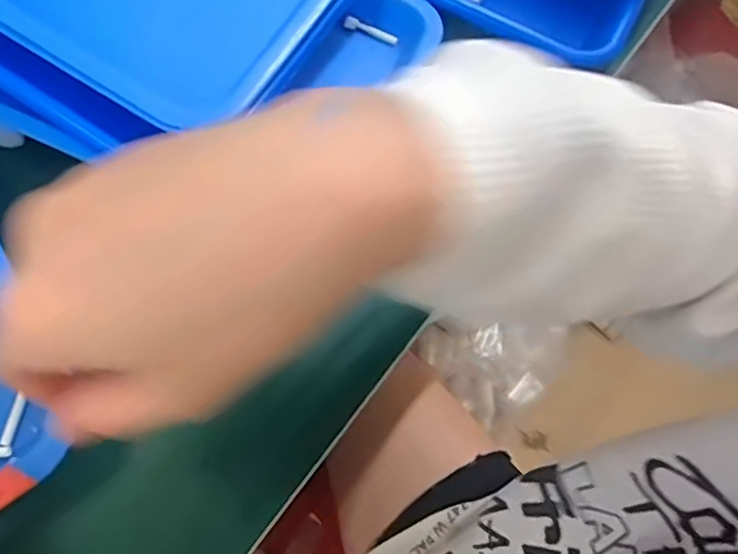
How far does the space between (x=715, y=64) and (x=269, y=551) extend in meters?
0.993

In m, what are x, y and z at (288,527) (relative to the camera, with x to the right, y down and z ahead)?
(-0.123, 0.355, 0.844)

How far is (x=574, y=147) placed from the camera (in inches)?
5.82

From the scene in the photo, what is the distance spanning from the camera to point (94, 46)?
1.322ft

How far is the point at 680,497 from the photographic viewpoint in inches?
11.85

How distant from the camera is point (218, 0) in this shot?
0.405 meters

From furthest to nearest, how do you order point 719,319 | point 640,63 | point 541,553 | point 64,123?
point 640,63
point 541,553
point 64,123
point 719,319

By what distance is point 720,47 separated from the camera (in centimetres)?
98.6

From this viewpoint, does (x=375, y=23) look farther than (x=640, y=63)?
No

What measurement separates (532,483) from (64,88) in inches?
14.15

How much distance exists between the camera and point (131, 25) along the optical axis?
40.5cm

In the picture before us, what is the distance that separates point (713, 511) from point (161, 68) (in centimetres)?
41.2

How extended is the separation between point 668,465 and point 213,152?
0.255 meters

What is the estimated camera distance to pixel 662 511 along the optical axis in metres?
0.314

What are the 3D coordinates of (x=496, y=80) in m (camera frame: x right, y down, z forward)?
(0.032, -0.054, 0.165)

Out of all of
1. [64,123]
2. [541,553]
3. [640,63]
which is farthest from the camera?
[640,63]

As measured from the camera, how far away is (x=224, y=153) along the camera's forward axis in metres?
0.132

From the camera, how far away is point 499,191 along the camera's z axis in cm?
13.7

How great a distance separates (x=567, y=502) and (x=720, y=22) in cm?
87.8

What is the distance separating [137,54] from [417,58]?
206mm

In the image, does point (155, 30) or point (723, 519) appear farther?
point (155, 30)

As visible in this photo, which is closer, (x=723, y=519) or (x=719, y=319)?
(x=719, y=319)

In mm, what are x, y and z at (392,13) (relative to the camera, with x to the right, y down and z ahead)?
(12, -182, 405)
